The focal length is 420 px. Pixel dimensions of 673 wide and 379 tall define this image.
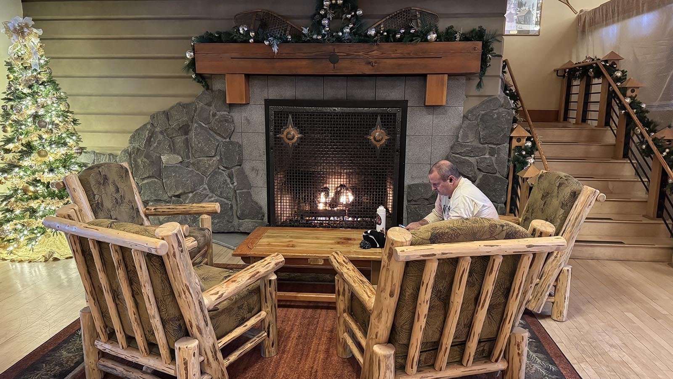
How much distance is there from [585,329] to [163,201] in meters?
3.66

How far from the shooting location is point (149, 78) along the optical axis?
4020 mm

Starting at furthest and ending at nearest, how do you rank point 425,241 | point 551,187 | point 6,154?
point 6,154 > point 551,187 > point 425,241

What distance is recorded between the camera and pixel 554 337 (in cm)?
246

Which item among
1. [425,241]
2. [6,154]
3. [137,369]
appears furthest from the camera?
[6,154]

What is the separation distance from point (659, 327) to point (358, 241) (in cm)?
192

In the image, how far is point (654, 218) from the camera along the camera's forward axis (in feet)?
12.7

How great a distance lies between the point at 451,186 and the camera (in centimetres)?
265

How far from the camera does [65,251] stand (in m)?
3.64

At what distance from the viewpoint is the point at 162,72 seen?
3.99 meters

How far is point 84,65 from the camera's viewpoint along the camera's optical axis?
406cm

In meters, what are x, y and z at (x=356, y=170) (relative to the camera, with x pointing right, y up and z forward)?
(0.19, 0.17, 3.92)

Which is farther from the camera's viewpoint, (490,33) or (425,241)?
(490,33)

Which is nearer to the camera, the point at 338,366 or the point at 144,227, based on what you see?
the point at 144,227

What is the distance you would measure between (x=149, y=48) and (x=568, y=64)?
5.01 m

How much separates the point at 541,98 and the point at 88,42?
5.47 m

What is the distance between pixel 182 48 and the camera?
154 inches

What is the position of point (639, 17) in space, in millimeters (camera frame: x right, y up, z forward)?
(3196, 1819, 4426)

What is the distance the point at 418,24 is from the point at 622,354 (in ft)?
9.15

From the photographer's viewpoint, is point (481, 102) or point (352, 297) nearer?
point (352, 297)

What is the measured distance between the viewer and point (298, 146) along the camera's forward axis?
12.8 feet

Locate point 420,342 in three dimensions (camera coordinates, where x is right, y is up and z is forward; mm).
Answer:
(307, -556, 1523)

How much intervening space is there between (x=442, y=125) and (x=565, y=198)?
61.2 inches
